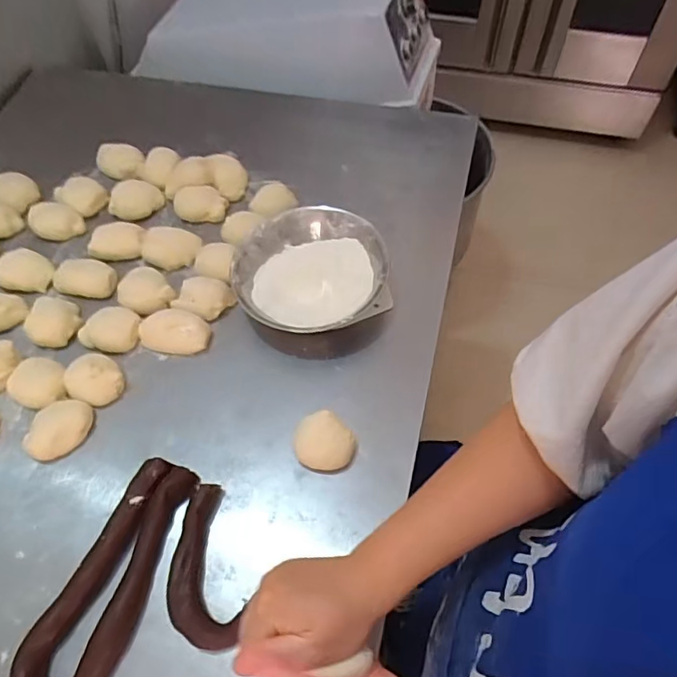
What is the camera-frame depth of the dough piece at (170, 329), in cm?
64.6
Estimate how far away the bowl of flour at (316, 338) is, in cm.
66.6
